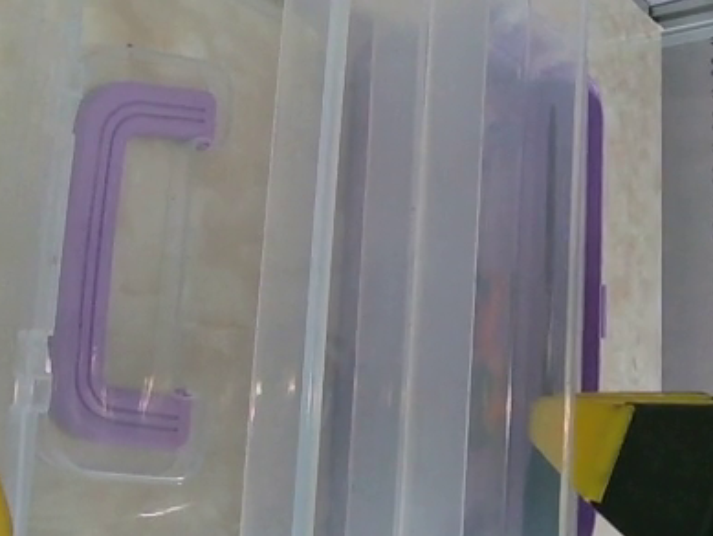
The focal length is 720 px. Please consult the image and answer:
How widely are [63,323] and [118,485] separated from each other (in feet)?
0.200

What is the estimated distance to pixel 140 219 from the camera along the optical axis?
0.261 meters

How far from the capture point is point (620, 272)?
639 millimetres

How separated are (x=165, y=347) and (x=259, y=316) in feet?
0.129

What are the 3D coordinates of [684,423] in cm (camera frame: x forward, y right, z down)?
(21.8, 10.0, 4.7)

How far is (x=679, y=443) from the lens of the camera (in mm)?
218

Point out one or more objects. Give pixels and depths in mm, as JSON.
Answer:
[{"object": "purple handle", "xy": [92, 259], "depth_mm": 247}]

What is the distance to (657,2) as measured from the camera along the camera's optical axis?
771mm

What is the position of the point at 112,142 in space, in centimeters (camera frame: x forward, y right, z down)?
(25.3, -8.6, -4.4)

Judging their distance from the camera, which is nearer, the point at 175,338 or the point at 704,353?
the point at 175,338

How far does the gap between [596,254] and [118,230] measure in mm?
271

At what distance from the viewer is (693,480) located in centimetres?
21.4

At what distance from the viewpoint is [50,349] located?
235mm

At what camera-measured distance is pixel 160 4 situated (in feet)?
0.882

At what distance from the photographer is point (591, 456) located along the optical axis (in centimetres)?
23.1

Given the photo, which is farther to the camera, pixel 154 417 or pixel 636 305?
pixel 636 305

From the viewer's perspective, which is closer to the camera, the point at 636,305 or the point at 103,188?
the point at 103,188

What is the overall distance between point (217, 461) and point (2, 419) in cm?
8.9
